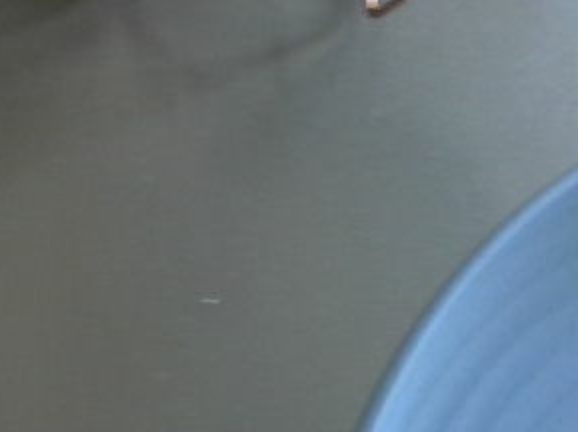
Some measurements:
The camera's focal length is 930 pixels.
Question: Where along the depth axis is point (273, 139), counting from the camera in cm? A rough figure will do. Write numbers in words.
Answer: Twenty-seven centimetres.

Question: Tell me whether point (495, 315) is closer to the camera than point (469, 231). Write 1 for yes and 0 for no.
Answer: 1

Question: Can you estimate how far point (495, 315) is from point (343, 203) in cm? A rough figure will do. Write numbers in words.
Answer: Ten centimetres.

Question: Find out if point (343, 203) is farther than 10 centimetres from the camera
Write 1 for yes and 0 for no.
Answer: 1

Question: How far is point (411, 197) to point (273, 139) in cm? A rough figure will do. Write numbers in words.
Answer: Five centimetres.

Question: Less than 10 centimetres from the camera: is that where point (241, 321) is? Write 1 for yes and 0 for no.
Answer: 0

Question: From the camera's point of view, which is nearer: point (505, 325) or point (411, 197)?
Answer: Point (505, 325).

